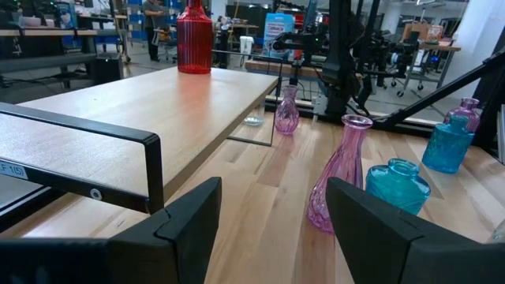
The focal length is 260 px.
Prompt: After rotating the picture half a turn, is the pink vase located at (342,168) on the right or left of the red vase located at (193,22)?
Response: left

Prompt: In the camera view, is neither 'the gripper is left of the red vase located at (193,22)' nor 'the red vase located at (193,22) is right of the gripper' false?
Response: no

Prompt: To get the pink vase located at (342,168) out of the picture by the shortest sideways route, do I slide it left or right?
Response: right

